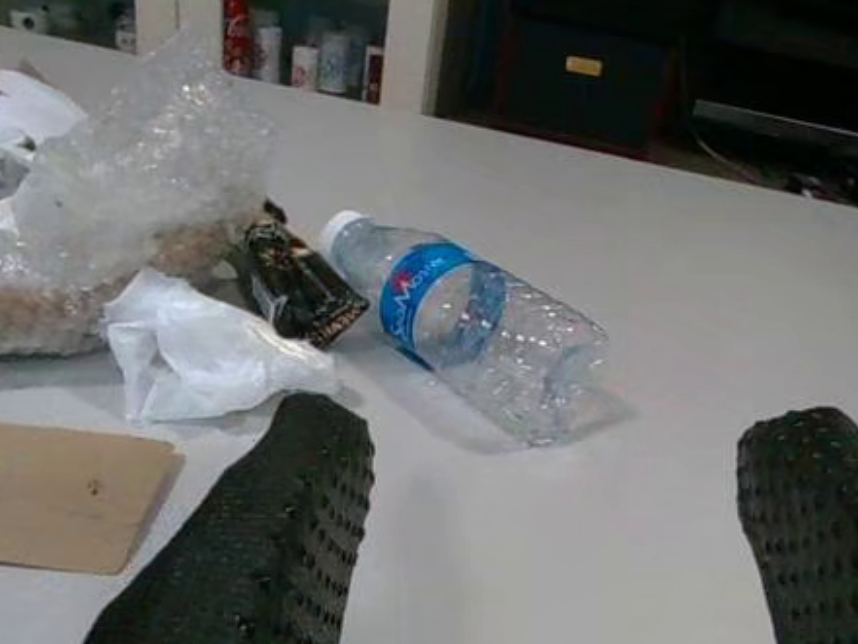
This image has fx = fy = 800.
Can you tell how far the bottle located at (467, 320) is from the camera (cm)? Looks like 31.1 cm.
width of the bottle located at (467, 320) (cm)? Close to 5.2 cm.
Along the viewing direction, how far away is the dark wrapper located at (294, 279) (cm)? Its depth is about 33.2 cm.
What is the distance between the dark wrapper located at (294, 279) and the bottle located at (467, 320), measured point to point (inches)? My estimate is 3.1 in.
